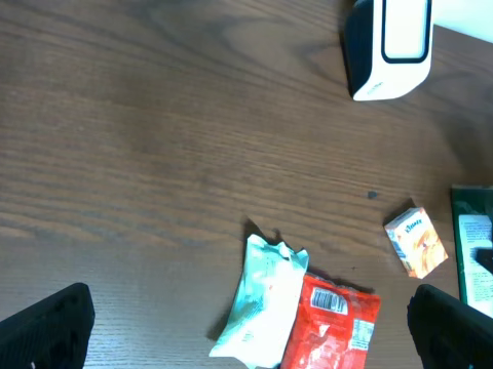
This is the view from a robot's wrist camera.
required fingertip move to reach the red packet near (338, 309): Right by 9.9cm, down by 21.1cm, forward by 19.7cm
